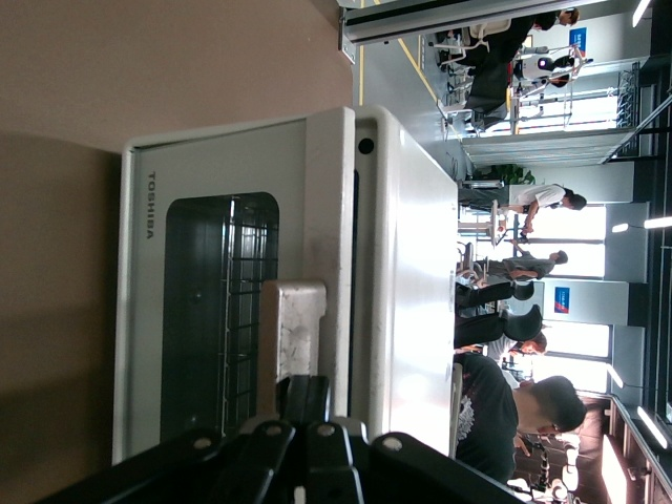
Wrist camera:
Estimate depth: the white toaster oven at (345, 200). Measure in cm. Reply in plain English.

Estimated at 17.7cm.

